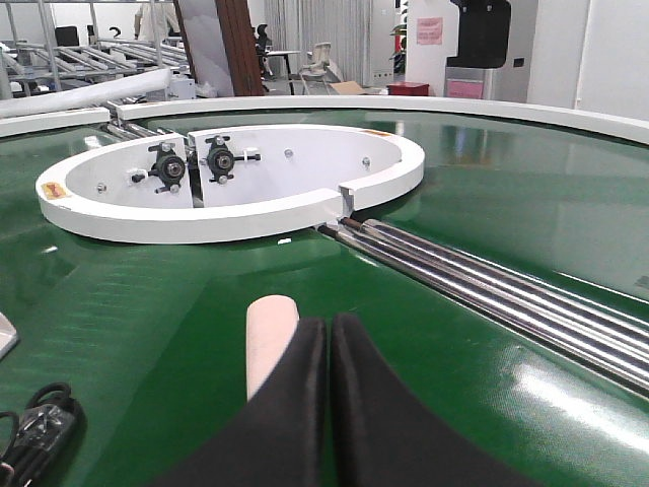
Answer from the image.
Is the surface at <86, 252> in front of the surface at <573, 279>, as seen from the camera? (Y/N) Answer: N
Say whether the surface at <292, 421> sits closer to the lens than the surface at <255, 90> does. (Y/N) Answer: Y
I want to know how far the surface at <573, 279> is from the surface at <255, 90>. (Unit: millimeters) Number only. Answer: 1790
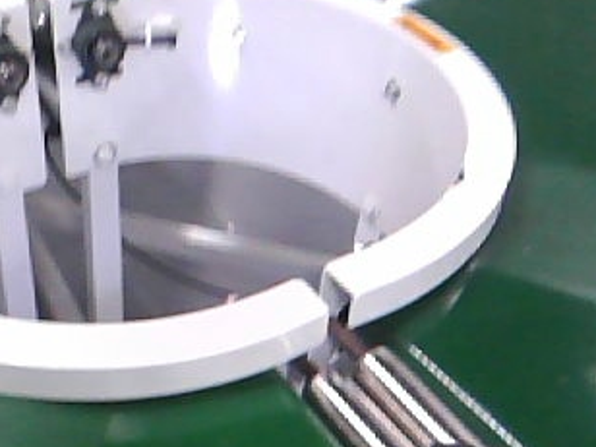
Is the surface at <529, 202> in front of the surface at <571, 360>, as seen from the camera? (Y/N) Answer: N
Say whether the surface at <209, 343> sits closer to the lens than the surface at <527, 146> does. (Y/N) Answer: Y
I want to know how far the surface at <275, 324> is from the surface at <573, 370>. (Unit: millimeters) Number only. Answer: 219
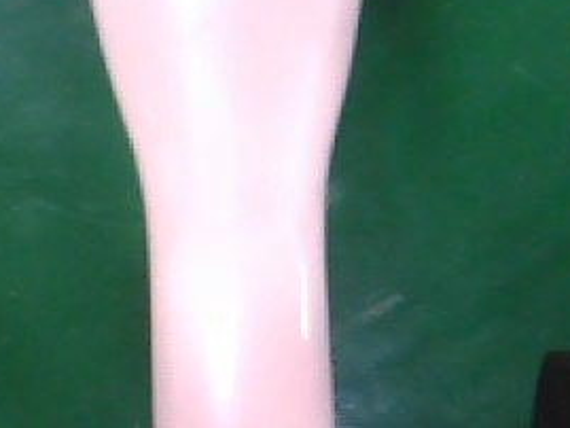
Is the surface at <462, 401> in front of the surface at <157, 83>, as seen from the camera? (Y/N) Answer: N
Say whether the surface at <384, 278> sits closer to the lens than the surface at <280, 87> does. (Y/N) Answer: N
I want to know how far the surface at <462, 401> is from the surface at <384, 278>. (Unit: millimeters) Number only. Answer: 31
